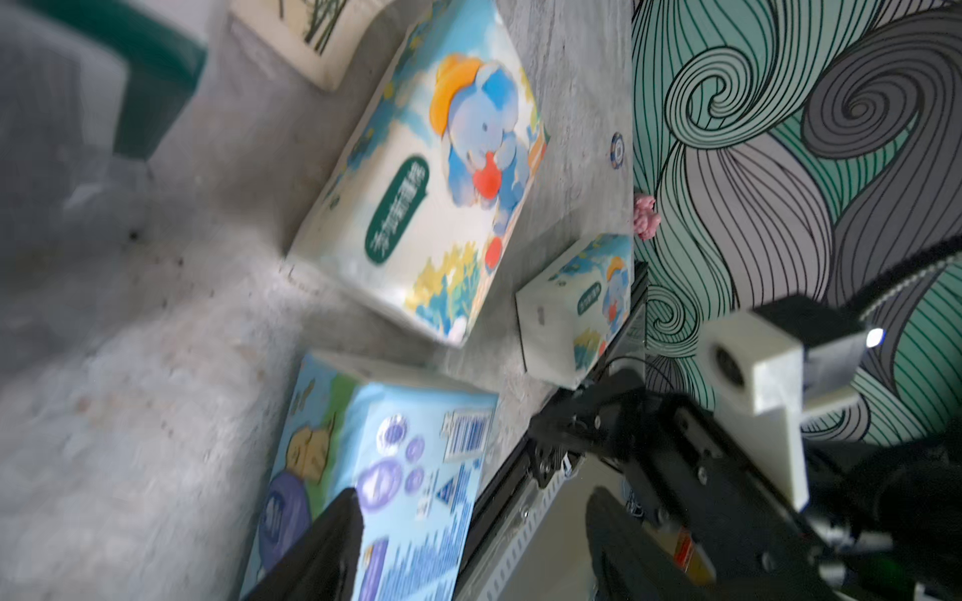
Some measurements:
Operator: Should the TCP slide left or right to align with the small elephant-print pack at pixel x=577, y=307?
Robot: right
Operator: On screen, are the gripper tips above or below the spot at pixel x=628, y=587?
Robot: above
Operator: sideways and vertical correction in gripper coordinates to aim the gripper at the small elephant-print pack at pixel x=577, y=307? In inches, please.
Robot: right 3.3 in, down 1.4 in
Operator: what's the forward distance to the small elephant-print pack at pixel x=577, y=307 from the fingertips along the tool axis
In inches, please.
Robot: 7.0 in
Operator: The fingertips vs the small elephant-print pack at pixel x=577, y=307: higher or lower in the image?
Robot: lower
